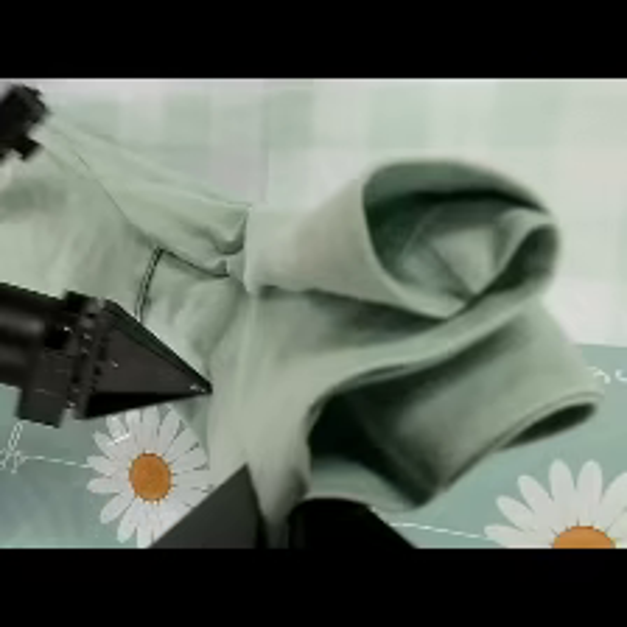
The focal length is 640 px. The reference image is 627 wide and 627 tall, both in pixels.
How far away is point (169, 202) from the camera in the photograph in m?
0.46

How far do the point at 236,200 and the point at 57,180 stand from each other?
15.0 cm

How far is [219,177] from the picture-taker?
18.27 inches

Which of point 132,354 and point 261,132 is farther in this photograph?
point 261,132

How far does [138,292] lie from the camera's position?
1.572 ft

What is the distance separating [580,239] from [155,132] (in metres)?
0.30

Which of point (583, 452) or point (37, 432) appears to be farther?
point (37, 432)

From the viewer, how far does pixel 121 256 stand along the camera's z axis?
0.48 meters

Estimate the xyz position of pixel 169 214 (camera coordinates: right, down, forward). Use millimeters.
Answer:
(-74, -99, 465)

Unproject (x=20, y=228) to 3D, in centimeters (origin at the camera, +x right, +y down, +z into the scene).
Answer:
(-20.1, -9.8, 51.4)

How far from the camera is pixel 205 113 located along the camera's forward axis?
18.29 inches

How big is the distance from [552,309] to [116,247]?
12.17 inches

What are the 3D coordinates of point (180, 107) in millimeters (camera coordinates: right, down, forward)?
(-67, -178, 471)

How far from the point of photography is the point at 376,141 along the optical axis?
1.394 ft

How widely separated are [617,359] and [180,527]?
13.22 inches

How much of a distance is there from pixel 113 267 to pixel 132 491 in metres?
0.17

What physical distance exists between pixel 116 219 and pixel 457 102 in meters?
0.26

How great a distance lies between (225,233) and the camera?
1.472 ft

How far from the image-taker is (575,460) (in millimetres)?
397

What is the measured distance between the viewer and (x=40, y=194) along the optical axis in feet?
1.66
